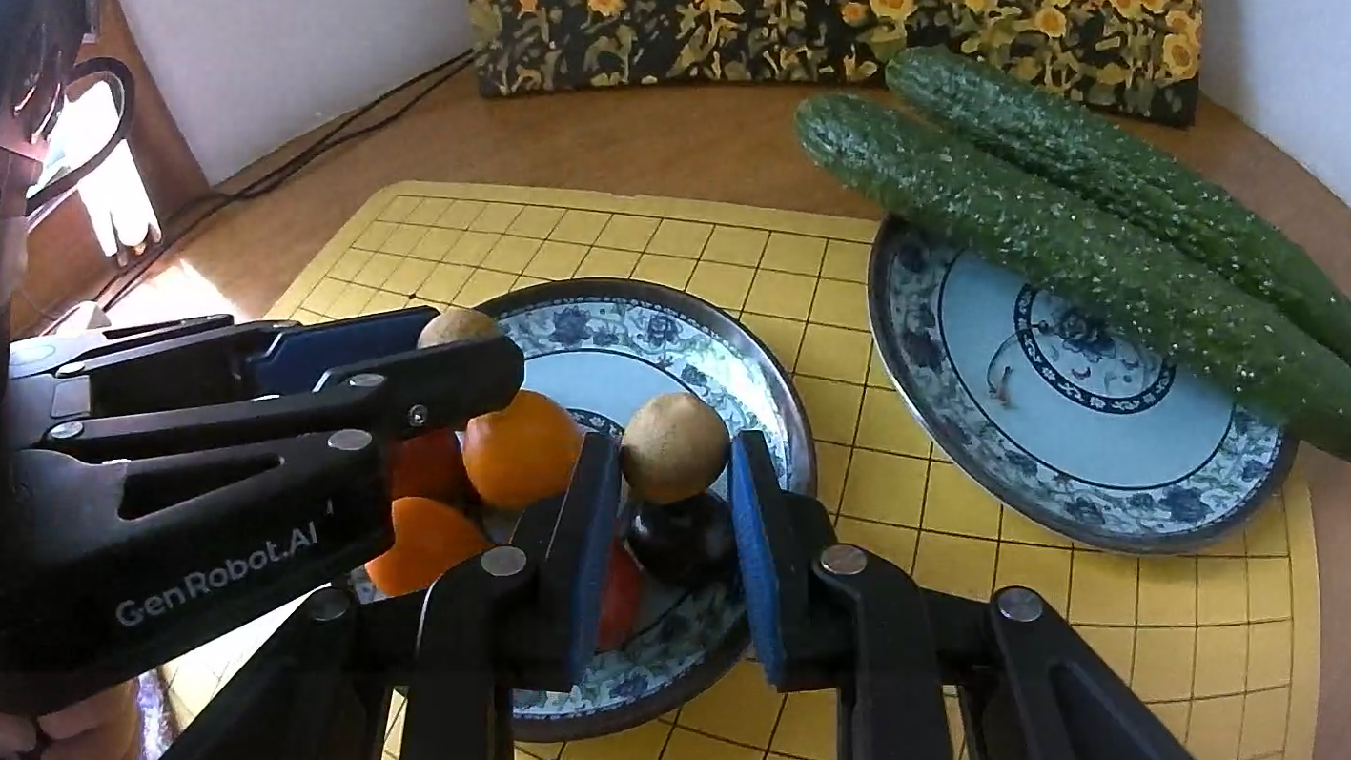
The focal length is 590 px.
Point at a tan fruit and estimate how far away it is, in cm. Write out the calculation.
Pixel: (673, 456)
Edges: (632, 488), (712, 409)
Apparent span = sqrt((712 - 632)^2 + (488 - 409)^2) = 112 px
Real span: about 2.3 cm
Depth = focal length * real span / apparent span = 590 * 2.3 / 112 = 12.1 cm
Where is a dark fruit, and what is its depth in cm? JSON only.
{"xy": [684, 542], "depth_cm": 12.4}
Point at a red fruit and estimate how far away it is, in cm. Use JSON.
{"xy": [625, 581], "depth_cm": 12.1}
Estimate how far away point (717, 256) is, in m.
0.23
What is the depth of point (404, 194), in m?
0.30
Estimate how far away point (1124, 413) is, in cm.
14.3
